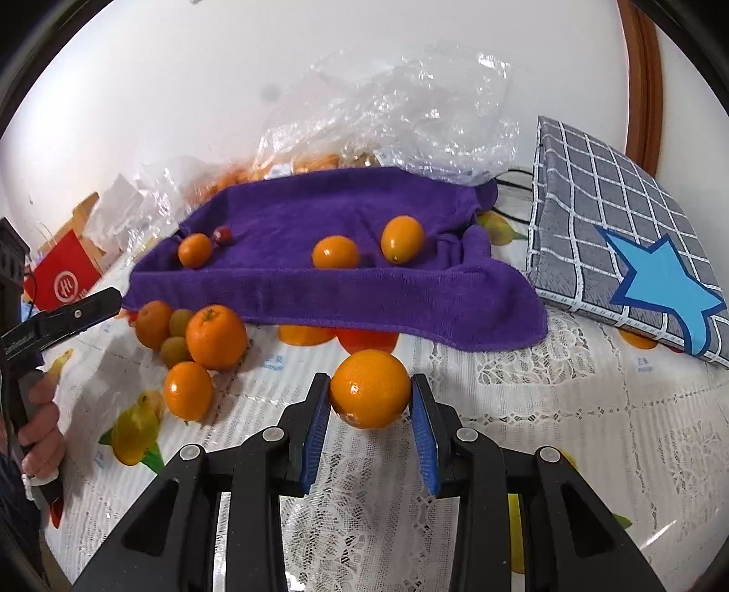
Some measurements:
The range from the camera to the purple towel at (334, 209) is 11.8 in.
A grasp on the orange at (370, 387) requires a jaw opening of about 1.3 in.
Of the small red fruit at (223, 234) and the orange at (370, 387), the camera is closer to the orange.
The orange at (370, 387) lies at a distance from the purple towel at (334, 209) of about 9.7 in.
